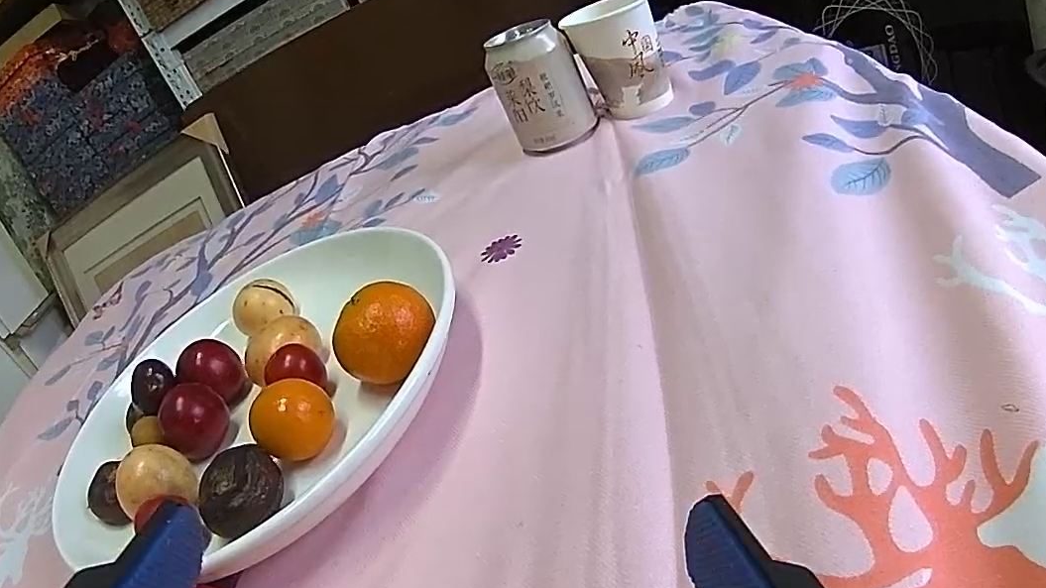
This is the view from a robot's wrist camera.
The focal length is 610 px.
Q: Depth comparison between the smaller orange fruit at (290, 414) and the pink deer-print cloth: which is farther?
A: the smaller orange fruit
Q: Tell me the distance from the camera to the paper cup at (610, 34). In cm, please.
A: about 37.9 cm
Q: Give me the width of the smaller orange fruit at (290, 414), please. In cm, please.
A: about 3.6 cm
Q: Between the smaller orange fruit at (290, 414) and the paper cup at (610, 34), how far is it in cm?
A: about 32.8 cm
